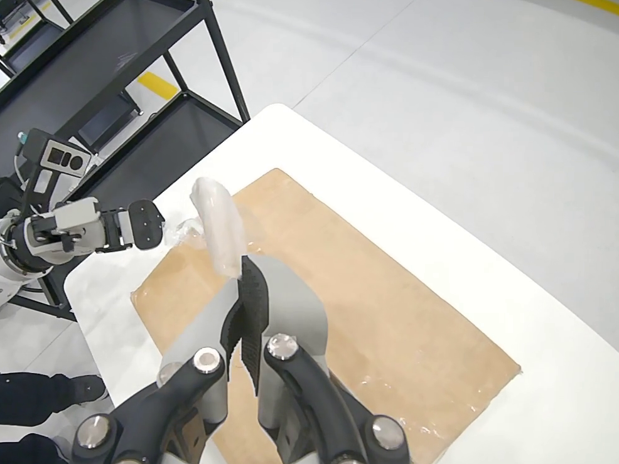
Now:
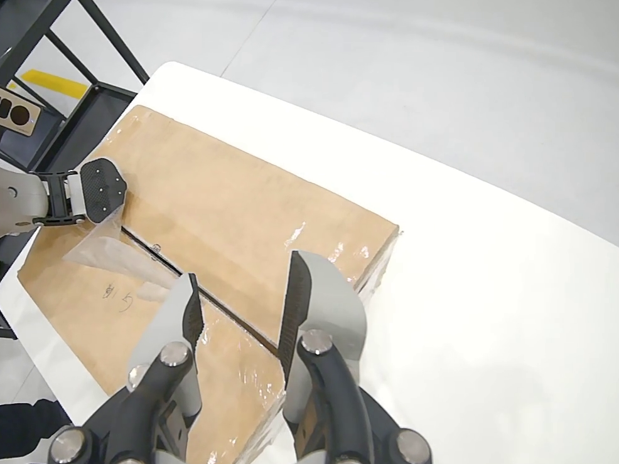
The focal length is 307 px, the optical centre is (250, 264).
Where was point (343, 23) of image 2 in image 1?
[426, 81]
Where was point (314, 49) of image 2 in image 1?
[392, 100]
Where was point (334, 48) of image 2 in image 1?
[412, 104]
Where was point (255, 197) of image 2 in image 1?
[387, 303]
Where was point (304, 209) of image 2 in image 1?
[433, 331]
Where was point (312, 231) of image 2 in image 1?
[439, 355]
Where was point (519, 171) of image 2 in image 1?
[570, 271]
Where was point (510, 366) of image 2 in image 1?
out of view
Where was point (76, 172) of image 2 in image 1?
moved
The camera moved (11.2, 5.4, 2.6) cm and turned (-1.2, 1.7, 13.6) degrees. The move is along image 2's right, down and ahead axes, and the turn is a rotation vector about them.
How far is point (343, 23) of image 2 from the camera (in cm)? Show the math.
In image 1: (426, 81)
Lens distortion: too large to triangulate
Depth by eye: about 120.2 cm
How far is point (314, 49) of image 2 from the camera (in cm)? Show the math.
In image 1: (392, 100)
Lens distortion: too large to triangulate
Depth by eye: about 121.0 cm
